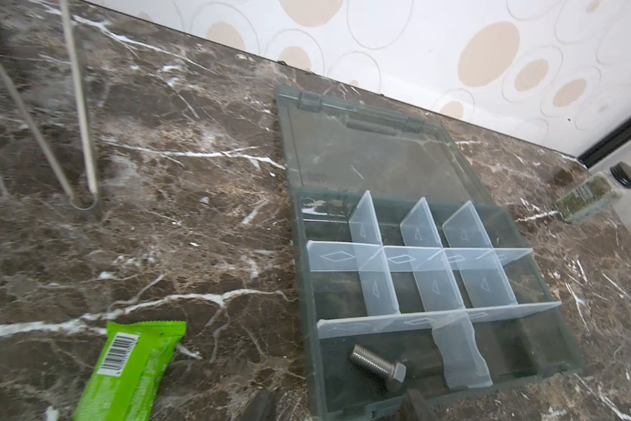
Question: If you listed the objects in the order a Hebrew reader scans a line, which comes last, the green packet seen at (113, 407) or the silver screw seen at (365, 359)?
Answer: the green packet

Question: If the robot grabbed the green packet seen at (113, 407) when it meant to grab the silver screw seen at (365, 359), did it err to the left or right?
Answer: left

